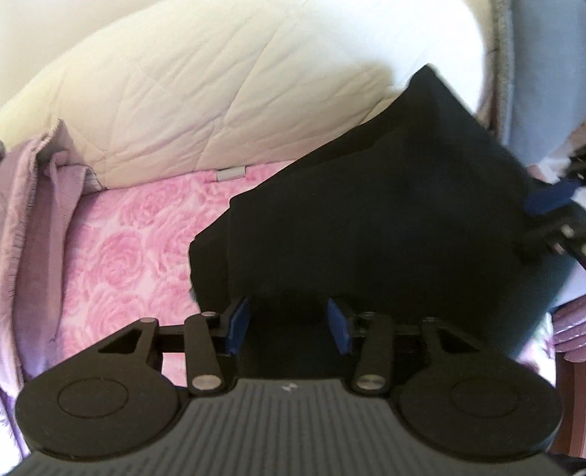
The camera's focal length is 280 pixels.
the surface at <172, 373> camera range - 292 millimeters.
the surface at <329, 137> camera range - 353 millimeters.
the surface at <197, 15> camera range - 257 millimeters.
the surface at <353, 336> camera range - 99 millimeters.
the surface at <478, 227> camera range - 171 millimeters.
